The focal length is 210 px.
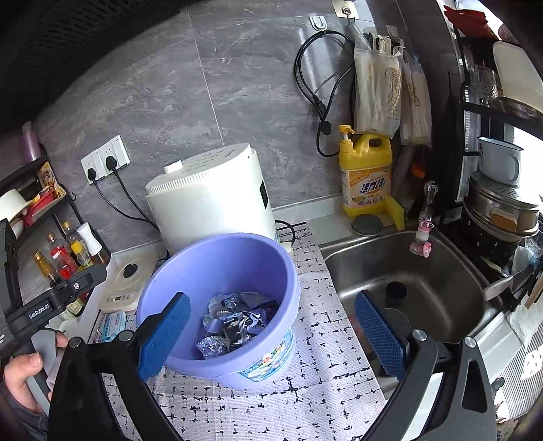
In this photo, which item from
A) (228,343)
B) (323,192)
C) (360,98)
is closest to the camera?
(228,343)

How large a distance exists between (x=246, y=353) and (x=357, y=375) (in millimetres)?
194

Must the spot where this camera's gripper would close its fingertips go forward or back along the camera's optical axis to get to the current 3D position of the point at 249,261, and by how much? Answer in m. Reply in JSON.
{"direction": "forward", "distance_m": 0.166}

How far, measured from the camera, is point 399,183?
1.648 ft

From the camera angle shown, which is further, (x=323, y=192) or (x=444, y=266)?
(x=323, y=192)

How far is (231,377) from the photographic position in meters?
0.19

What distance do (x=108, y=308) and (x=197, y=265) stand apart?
370 millimetres

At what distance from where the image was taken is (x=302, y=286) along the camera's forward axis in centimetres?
39.4

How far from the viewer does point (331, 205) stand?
0.57 metres

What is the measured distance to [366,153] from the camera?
42.8 cm

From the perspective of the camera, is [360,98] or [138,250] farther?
[138,250]

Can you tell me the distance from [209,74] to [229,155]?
25.0cm

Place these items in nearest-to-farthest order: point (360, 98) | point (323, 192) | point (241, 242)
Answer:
point (241, 242)
point (360, 98)
point (323, 192)

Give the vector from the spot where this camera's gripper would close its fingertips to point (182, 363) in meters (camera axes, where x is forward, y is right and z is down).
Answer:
(0.012, -0.077, 0.075)

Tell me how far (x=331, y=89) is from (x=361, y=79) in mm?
84

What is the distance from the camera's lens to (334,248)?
0.47m

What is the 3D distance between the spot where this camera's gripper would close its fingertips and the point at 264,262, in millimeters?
147

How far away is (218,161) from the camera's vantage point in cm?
30.3

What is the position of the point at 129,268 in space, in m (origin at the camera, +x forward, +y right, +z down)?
(0.500, -0.414, 0.104)

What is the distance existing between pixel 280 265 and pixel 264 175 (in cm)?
33.4

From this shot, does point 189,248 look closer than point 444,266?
Yes

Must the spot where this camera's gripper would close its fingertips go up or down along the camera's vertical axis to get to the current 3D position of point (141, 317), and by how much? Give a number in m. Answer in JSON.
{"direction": "down", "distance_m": 0.061}

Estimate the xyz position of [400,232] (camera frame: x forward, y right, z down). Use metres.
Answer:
(0.450, 0.321, -0.001)

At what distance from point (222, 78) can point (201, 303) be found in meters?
0.47

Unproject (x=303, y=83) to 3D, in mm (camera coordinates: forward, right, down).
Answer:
(388, 75, -344)

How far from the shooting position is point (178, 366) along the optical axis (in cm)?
13.9

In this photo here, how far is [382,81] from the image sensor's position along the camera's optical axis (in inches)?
12.96
